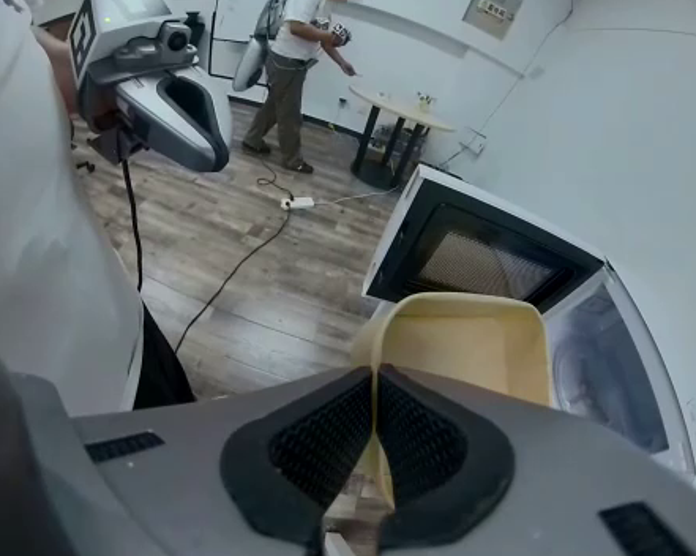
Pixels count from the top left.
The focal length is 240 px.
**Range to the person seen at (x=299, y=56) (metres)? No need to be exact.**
about 1.1m

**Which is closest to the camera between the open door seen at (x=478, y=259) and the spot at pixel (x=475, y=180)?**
the open door seen at (x=478, y=259)

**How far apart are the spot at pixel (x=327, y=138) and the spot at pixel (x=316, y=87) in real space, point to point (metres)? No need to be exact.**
about 0.6m

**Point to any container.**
(x=478, y=346)

